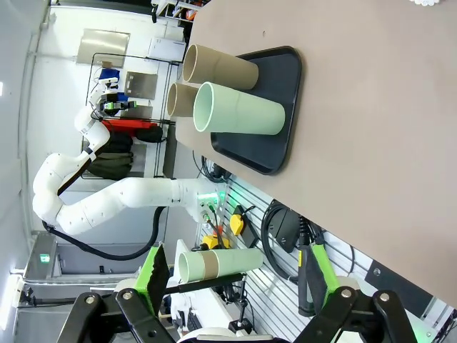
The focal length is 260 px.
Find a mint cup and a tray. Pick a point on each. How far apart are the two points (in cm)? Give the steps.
Mint cup: pixel (239, 108), depth ≈ 42.2 cm
Tray: pixel (288, 77), depth ≈ 46.8 cm
Gap across the image ≈ 12.7 cm
Depth gap = 46.8 - 42.2 = 4.6 cm
Total distance = sqrt(gap across the image^2 + depth gap^2) = sqrt(12.7^2 + 4.6^2) = 13.5 cm
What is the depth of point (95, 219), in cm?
81.6
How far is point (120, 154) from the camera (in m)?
3.73
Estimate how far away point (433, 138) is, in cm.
23.9
